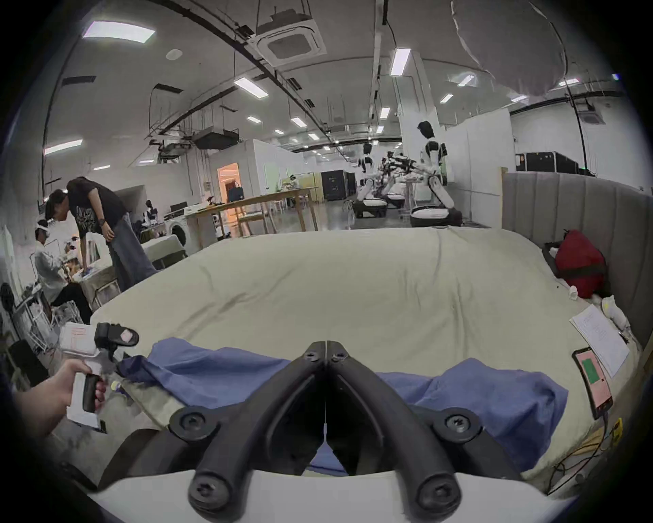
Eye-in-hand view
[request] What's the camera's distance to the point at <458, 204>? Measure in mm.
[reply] 2935 millimeters
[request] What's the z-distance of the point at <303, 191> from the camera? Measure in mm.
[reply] 1976 millimeters
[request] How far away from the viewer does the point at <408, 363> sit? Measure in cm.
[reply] 25.8 centimeters
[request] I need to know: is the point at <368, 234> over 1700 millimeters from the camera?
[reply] nope
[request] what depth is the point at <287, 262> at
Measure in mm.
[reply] 742 millimeters
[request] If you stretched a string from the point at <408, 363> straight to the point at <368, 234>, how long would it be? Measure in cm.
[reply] 81.4 centimeters
